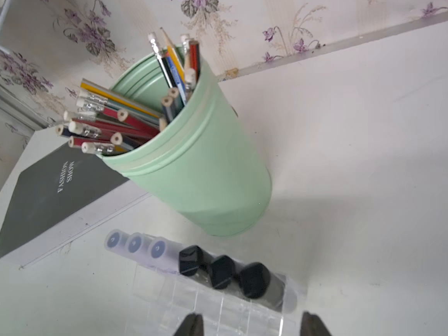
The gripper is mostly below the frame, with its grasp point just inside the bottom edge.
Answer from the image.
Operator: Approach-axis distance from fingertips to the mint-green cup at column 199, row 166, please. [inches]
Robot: I'd say 4.6 in.
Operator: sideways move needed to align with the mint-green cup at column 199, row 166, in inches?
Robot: 1.5 in left, more or less.
